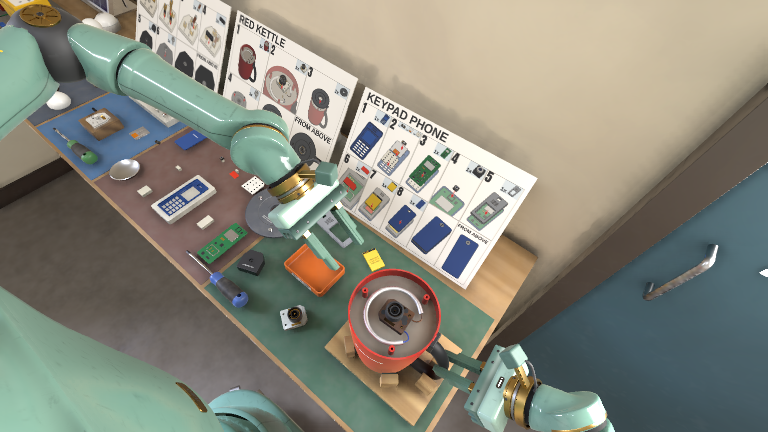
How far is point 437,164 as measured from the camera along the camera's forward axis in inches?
30.97

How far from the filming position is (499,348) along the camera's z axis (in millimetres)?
575

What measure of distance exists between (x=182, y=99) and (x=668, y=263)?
0.843m

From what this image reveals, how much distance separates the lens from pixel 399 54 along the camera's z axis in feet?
2.622

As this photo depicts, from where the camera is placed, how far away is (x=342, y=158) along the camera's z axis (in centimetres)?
90.1

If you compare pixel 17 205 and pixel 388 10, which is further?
pixel 17 205

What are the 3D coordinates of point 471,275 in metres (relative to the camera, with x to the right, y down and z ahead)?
(0.198, 0.135, 0.821)

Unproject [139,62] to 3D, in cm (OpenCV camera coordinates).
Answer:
(-31.9, -20.0, 47.3)

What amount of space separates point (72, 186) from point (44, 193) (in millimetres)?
123

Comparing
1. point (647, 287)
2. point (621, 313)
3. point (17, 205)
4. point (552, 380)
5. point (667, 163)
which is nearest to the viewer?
point (667, 163)

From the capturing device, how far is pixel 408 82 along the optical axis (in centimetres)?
83.4

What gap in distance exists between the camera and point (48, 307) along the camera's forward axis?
152.5 centimetres

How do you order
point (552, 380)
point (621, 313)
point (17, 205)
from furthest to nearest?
1. point (17, 205)
2. point (552, 380)
3. point (621, 313)

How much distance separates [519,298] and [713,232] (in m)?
0.578

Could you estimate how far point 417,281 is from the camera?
63.9 cm

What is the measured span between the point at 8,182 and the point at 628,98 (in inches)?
97.96

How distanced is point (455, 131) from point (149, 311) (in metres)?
1.492

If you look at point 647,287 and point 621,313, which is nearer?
point 647,287

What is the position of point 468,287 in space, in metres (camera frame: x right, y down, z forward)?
(0.198, 0.167, 0.847)

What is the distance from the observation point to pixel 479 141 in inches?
31.98

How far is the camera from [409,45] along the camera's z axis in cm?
76.7

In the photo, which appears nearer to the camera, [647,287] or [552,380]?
[647,287]

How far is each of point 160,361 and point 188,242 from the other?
34.93 inches
